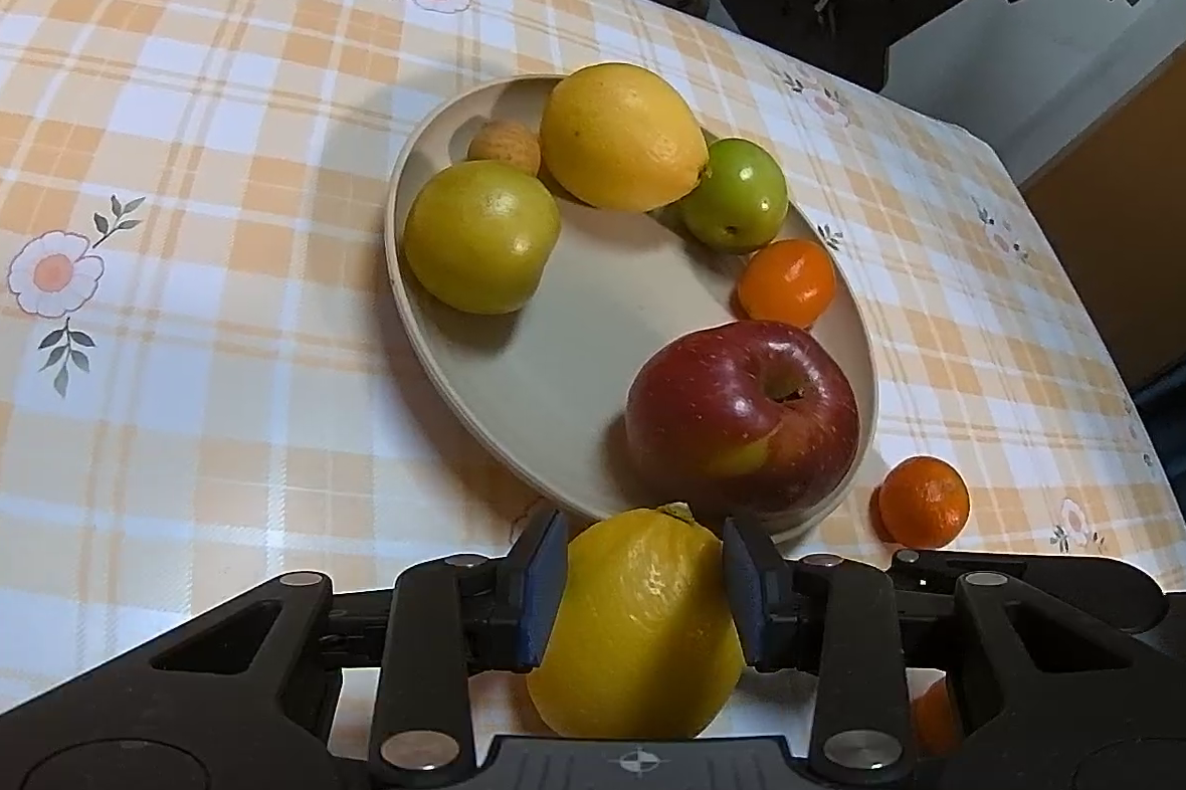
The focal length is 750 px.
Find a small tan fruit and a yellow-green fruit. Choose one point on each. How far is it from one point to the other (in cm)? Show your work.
Small tan fruit: pixel (503, 140), depth ≈ 25.0 cm
Yellow-green fruit: pixel (619, 140), depth ≈ 25.6 cm
Offset across the image ≈ 4.0 cm
Depth offset = 25.6 - 25.0 = 0.6 cm
Straight-line distance = √(offset across the image² + depth offset²) = √(4.0² + 0.6²) = 4.0 cm
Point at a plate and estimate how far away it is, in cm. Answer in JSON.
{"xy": [536, 380], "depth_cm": 23.6}
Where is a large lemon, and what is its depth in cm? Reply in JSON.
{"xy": [642, 656], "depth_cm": 14.8}
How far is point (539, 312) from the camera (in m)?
0.251
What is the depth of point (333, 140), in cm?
24.7
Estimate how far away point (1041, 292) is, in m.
0.507
